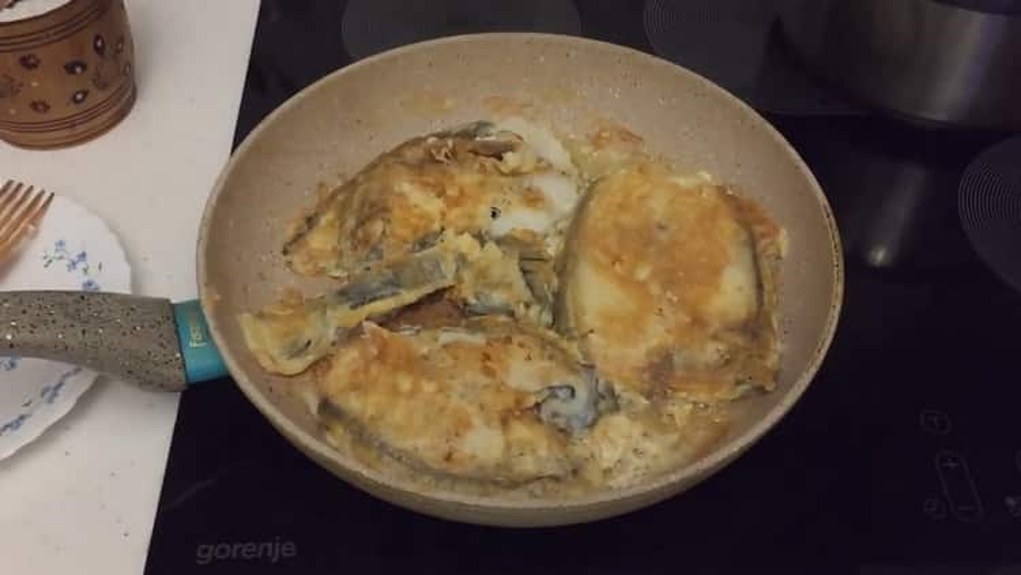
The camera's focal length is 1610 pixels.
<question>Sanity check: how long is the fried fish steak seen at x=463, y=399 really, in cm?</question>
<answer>12.6 cm</answer>
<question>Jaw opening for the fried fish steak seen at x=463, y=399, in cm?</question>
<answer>6.7 cm</answer>
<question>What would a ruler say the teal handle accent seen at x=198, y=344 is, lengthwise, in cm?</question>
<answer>3.6 cm</answer>
